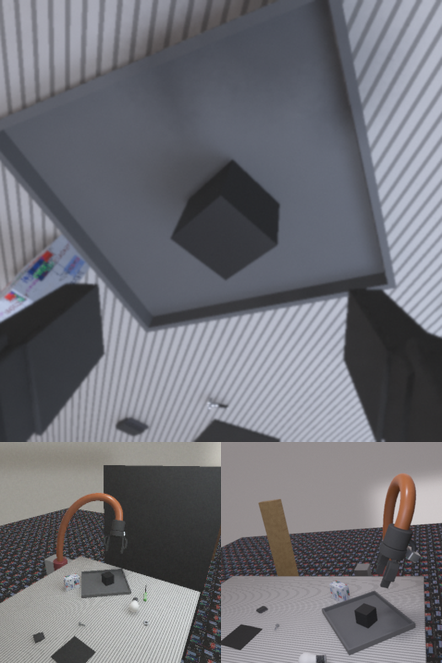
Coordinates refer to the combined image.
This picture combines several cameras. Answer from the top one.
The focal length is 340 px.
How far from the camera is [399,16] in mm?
176

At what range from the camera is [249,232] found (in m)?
0.21

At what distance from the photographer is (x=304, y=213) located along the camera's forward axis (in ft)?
0.84

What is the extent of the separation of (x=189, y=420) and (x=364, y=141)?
1.536 ft

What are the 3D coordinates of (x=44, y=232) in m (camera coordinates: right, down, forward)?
(-0.154, 0.010, 0.319)

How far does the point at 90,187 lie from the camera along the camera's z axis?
0.28 meters

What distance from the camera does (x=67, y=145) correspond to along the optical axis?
0.26 m

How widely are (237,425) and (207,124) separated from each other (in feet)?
1.45

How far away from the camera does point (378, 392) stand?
2.62 inches

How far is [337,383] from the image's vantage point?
0.39m

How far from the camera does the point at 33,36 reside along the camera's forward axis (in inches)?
8.68

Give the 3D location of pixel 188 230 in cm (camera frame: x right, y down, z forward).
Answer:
(-2.0, 0.6, 22.0)

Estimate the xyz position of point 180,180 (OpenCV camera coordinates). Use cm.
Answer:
(-3.0, -3.0, 25.9)

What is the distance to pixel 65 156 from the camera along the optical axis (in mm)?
264
